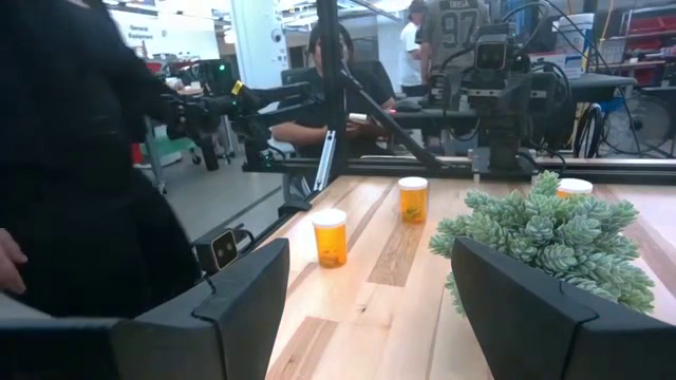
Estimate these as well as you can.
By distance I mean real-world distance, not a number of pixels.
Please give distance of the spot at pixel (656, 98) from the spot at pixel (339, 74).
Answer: 422.3 centimetres
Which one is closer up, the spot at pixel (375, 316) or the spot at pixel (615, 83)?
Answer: the spot at pixel (375, 316)
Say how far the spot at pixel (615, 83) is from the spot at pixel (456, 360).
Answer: 108.9 centimetres
